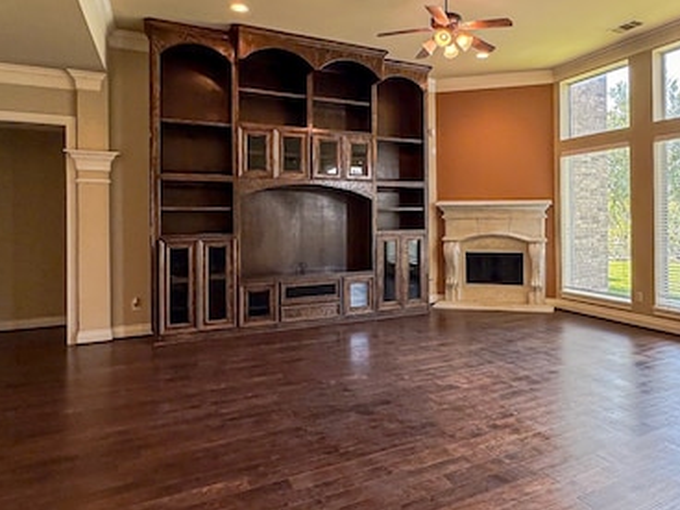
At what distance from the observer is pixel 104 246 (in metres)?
5.68

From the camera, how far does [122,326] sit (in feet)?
19.5

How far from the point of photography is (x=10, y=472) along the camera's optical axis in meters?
2.92

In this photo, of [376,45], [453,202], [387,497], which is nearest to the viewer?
[387,497]

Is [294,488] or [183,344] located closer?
[294,488]

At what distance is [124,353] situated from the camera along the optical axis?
520cm

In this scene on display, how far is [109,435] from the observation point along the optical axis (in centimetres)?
330

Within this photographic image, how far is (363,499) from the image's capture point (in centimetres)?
235

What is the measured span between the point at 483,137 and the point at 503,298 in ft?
7.61

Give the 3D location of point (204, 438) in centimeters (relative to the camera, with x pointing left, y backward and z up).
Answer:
(73, -314, -104)

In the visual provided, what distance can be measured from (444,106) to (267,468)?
5691 millimetres

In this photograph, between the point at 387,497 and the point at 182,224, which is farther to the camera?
the point at 182,224

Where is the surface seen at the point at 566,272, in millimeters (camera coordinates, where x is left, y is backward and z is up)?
(-3151, -6483, -238)

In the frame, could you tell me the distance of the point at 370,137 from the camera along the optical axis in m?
6.24

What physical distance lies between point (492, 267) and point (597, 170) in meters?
1.95

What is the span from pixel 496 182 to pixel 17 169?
19.4 ft

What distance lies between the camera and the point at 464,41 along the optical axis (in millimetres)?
3906

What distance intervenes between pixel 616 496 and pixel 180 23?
557 cm

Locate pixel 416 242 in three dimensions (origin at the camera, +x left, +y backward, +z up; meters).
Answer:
(-1.07, -6.58, 0.18)

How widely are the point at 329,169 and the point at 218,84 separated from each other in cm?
159

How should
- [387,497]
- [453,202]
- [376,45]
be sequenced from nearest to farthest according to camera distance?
[387,497], [376,45], [453,202]

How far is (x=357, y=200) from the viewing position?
661cm

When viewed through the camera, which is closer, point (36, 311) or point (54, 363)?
point (54, 363)
